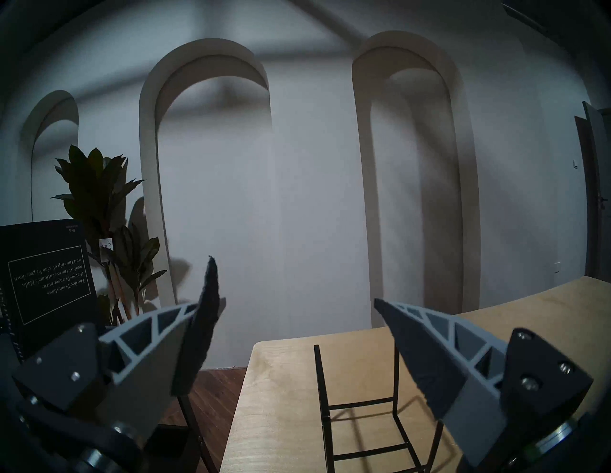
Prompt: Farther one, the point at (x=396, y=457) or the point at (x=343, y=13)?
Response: point at (x=343, y=13)

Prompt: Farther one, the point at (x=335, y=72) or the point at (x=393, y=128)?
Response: point at (x=393, y=128)

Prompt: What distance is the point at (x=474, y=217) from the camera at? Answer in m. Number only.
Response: 1.44

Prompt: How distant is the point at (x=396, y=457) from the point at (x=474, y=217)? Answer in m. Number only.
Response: 1.64

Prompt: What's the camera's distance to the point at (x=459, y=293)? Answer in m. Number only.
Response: 1.64

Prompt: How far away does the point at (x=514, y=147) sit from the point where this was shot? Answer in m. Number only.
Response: 1.37

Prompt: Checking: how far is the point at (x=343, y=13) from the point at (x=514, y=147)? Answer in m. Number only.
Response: 1.48

